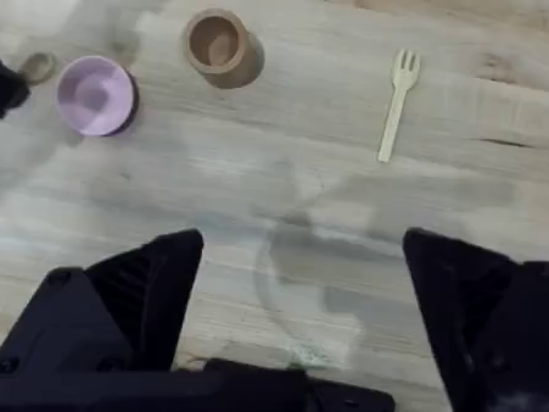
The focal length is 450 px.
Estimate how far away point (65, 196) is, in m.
0.462
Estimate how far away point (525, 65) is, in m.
0.443
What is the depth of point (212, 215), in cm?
45.9
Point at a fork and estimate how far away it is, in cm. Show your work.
Position in the image: (396, 104)
Edges: (387, 162), (410, 50)
Size in pixels = sqrt((410 - 387)^2 + (162 - 50)^2) = 114 px
True size: about 11.4 cm
Depth = focal length * true size / size in pixels = 450 * 11.4 / 114 = 45.0 cm
